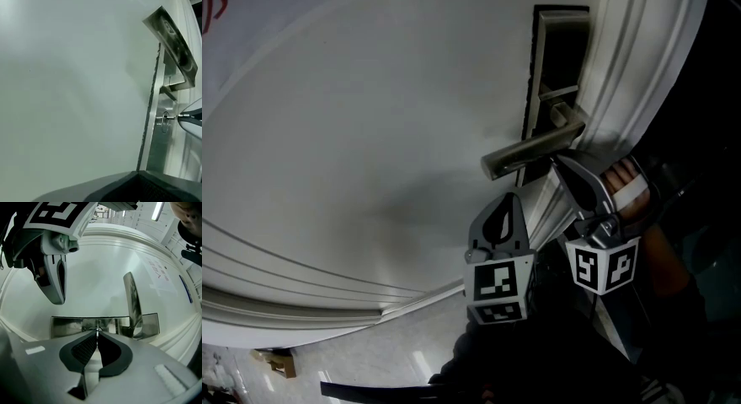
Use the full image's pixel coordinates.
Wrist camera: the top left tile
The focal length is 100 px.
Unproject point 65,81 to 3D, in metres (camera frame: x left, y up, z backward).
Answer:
(0.034, 0.018, -0.102)

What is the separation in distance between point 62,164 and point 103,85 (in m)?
0.090

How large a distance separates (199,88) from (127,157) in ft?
0.848

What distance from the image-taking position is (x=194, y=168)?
0.125 m

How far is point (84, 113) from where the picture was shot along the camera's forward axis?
0.342 feet

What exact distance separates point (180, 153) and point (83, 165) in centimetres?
17.5

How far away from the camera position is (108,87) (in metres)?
0.120

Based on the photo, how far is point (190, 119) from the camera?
3.89 inches

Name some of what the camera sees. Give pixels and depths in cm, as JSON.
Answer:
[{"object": "key", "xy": [169, 118], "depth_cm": 14.6}]

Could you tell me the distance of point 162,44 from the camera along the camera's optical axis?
98 millimetres

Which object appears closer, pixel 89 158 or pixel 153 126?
pixel 89 158

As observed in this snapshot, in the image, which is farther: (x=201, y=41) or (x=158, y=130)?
(x=201, y=41)

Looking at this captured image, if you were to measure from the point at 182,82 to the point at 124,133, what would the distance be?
0.126 metres

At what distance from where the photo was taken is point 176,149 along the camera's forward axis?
5.54 inches

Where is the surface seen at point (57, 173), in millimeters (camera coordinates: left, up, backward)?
(45, -63, -82)

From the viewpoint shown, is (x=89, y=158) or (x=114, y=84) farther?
(x=114, y=84)

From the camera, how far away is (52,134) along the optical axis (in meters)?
0.089

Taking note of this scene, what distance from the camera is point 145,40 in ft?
0.550
